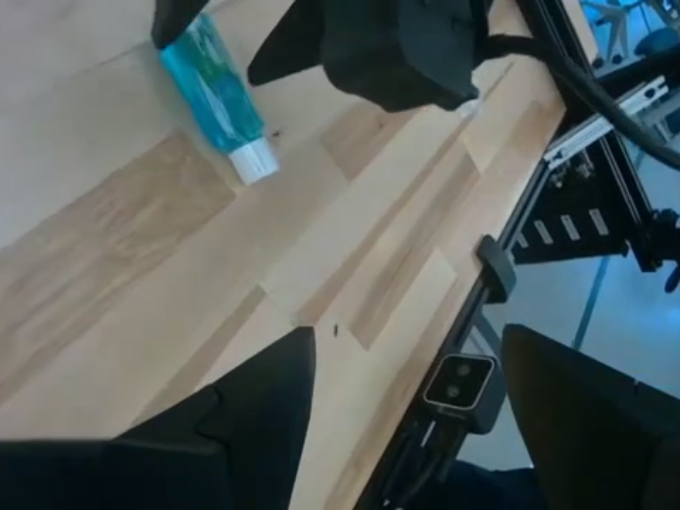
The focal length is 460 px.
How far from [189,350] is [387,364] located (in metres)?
0.138

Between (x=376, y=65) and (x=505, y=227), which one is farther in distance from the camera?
(x=505, y=227)

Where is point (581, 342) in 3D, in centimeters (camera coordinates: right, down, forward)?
(125.9, 45.4, 229.3)

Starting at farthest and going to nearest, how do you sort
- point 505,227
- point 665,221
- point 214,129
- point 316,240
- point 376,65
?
point 665,221 → point 505,227 → point 316,240 → point 214,129 → point 376,65

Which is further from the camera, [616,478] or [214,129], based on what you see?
[214,129]

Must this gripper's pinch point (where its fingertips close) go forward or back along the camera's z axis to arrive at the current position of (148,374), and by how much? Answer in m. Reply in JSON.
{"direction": "forward", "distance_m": 0.114}

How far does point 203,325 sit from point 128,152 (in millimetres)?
93

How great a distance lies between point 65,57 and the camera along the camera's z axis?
221 millimetres

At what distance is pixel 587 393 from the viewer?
0.229 feet

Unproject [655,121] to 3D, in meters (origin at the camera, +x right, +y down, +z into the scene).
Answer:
(1.484, -0.632, 2.047)

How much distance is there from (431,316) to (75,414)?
23.7 cm

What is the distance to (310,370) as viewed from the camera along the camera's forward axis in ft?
0.326

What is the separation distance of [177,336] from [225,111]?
11.9cm

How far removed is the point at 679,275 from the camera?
0.629 m

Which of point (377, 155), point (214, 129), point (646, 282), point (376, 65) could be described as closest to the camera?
point (376, 65)

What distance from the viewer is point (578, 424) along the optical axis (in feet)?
0.237

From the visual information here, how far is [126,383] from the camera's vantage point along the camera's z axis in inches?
8.53

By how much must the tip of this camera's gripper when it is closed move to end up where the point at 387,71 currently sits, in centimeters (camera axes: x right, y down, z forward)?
(-0.2, -8.1, 4.2)

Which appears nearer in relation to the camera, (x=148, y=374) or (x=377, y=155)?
(x=148, y=374)

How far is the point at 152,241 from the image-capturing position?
0.764 feet

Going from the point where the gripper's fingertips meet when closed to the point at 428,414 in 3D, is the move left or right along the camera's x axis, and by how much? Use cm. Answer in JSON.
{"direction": "right", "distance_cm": 4.4}

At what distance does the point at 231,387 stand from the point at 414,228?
292 mm

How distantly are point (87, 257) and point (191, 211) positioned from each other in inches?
2.15

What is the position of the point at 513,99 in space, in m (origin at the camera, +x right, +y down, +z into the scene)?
(0.185, -0.165, 0.476)

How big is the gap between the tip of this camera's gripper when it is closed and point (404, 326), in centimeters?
22.8

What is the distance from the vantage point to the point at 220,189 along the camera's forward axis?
0.259 metres

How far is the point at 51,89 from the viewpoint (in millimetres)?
216
